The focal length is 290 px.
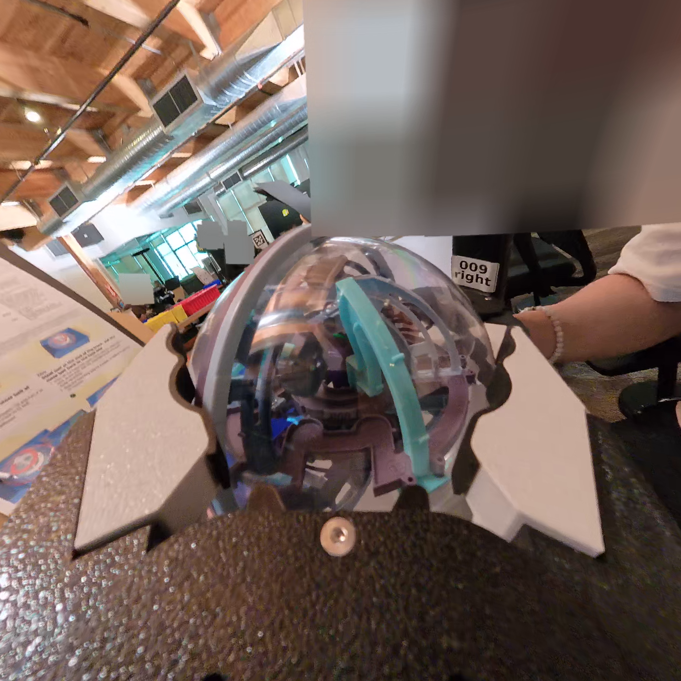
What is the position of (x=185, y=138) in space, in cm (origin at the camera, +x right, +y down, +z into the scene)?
(-206.0, -268.7, 380.1)

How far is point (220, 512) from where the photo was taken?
10.1cm

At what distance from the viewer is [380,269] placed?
13.5 cm

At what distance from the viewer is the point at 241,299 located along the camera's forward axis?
0.112m

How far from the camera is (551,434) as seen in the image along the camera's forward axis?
0.073m

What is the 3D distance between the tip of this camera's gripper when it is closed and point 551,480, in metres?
0.111

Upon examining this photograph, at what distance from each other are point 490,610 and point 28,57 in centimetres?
490.0

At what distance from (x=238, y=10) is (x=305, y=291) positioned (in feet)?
16.286

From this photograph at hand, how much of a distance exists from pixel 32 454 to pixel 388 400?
20.63 inches

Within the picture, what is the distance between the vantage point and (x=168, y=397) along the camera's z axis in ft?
0.273

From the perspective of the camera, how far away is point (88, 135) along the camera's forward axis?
4.255m

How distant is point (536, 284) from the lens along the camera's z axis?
3.412ft

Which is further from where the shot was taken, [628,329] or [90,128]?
[90,128]

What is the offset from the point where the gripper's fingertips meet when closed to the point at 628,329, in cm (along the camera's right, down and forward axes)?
(33.8, 0.2, 18.3)

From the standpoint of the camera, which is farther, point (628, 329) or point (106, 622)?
point (628, 329)

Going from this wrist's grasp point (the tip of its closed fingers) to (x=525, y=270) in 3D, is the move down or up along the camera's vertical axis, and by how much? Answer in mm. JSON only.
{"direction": "up", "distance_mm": 248}

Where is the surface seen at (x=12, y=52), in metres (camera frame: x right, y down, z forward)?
(-3.028, -2.661, 2.641)

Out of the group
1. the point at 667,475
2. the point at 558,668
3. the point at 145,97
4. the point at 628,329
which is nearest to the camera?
the point at 558,668

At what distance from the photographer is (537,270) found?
0.990 metres

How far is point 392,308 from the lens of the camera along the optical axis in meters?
0.128

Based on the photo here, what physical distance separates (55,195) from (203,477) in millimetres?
6512

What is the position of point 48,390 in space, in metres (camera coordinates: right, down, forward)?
(-0.444, 0.076, 0.434)

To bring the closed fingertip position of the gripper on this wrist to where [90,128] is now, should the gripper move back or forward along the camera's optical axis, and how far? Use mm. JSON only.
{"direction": "forward", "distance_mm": 4076}

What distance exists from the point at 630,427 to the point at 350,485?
0.406 m

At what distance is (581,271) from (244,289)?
131.2 centimetres

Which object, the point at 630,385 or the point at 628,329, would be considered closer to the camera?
the point at 628,329

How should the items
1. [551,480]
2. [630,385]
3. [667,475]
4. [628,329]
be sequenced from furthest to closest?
[630,385] > [628,329] > [667,475] > [551,480]
